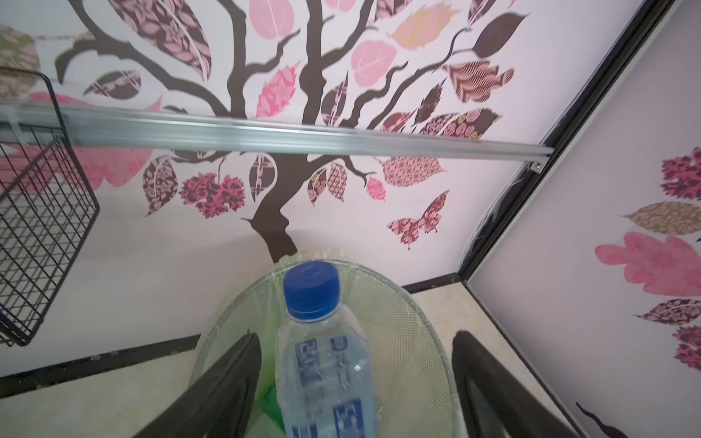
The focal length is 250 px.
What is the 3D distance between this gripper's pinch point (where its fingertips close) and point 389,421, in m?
0.34

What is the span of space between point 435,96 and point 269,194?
31.3cm

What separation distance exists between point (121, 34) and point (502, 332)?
950mm

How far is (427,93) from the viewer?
15.72 inches

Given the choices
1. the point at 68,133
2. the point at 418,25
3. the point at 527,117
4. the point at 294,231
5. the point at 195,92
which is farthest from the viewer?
the point at 527,117

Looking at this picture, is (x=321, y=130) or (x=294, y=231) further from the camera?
(x=294, y=231)

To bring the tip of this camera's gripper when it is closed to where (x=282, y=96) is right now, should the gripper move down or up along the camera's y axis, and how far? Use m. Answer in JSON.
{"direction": "up", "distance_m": 0.187}

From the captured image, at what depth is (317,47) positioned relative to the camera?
298 mm

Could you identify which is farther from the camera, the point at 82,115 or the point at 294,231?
the point at 294,231

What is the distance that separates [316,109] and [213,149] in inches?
5.59

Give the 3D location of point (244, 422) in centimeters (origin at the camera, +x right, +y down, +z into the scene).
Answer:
(-3.8, 6.9, 8.4)

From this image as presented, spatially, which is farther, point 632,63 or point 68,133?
point 632,63

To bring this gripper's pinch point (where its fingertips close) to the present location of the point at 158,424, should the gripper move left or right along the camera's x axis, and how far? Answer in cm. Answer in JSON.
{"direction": "left", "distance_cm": 4.5}

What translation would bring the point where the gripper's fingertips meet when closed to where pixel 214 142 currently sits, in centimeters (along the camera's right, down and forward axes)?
(-16.1, -12.2, 18.8)

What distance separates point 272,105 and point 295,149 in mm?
61

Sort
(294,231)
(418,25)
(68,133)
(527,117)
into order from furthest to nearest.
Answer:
(527,117) > (294,231) > (418,25) > (68,133)

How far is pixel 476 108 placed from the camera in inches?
18.16

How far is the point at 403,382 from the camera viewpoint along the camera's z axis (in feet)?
1.10

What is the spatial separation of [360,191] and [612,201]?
542 millimetres

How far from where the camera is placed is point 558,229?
2.004ft

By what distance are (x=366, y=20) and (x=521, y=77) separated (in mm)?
335

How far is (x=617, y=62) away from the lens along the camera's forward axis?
492 mm

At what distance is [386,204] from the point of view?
21.08 inches

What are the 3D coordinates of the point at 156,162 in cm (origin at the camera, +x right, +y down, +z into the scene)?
(-25.2, -5.4, 30.9)

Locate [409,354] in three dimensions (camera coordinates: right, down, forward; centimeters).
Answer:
(7.3, 18.2, 32.6)

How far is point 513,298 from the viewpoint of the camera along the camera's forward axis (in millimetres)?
714

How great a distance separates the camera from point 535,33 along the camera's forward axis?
405 mm
